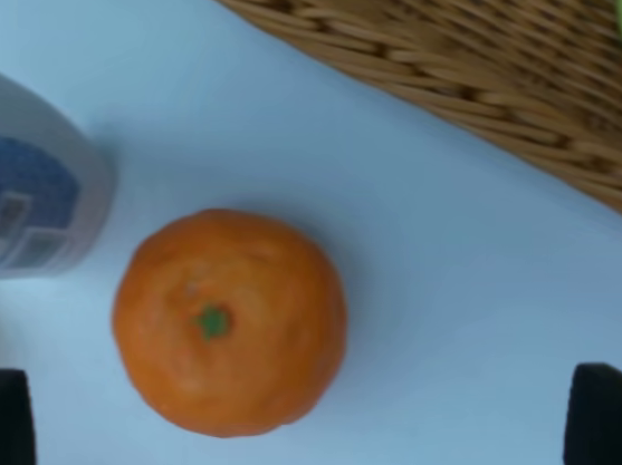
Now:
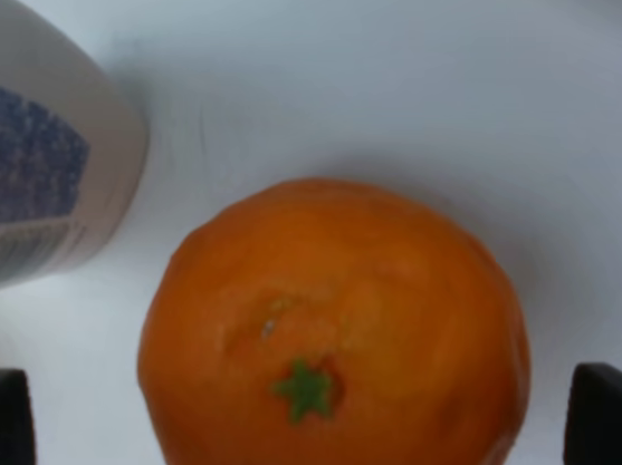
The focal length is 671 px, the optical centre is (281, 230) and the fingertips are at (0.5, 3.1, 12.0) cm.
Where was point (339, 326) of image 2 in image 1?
[231, 285]
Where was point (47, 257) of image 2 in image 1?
[49, 257]
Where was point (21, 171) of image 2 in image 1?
[45, 196]
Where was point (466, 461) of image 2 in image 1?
[303, 360]
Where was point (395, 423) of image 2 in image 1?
[262, 339]
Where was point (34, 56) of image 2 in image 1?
[54, 131]
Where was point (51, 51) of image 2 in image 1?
[63, 129]
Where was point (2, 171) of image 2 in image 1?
[36, 194]
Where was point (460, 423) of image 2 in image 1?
[299, 338]
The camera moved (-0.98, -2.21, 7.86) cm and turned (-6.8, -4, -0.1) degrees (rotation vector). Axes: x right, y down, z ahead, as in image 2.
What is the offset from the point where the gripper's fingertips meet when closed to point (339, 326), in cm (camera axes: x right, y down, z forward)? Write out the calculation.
Match in image 1: (231, 285)
Lens distortion: small
With the camera's turn undone = (231, 285) rotated by (6.8, 4, 0.1) degrees = (278, 205)
Disparity in y = 205 − 326 = -121 px
Pixels from centre = 205 − 230 = -25 px
Depth = (focal length × move down − pixels from centre × move ahead) ÷ disparity = (671 × (-2.21) − (-25) × 7.86) ÷ (-121) = (-1482.91 − (-196.5)) ÷ (-121) = -1286.41 ÷ (-121) = 10.6 cm
Right of the camera = (x − centre x) × depth ÷ focal length = (339 − 281) × 10.6 ÷ 671 = 0.9 cm
Down from the camera = (y − centre y) × depth ÷ focal length = (326 − 230) × 10.6 ÷ 671 = 1.5 cm
From the fingertips = (right, down, depth) − fingertips = (0.9, 1.5, 10.6) − (0.5, 3.1, 12.0) = (0.4, -1.6, -1.4) cm
Between the fingers? no
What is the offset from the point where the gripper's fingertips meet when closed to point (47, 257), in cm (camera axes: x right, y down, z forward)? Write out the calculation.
Match in image 1: (49, 257)
Lens distortion: small
With the camera's turn undone = (49, 257) rotated by (6.8, 4, 0.1) degrees = (100, 177)
Disparity in y = 177 − 257 = -80 px
Pixels from centre = 177 − 230 = -53 px
Depth = (focal length × move down − pixels from centre × move ahead) ÷ disparity = (671 × (-2.21) − (-53) × 7.86) ÷ (-80) = (-1482.91 − (-416.58)) ÷ (-80) = -1066.33 ÷ (-80) = 13.3 cm
Right of the camera = (x − centre x) × depth ÷ focal length = (47 − 281) × 13.3 ÷ 671 = -4.6 cm
Down from the camera = (y − centre y) × depth ÷ focal length = (257 − 230) × 13.3 ÷ 671 = 0.5 cm
From the fingertips = (right, down, depth) − fingertips = (-4.6, 0.5, 13.3) − (0.5, 3.1, 12.0) = (-5.1, -2.6, 1.3) cm
Between the fingers? no
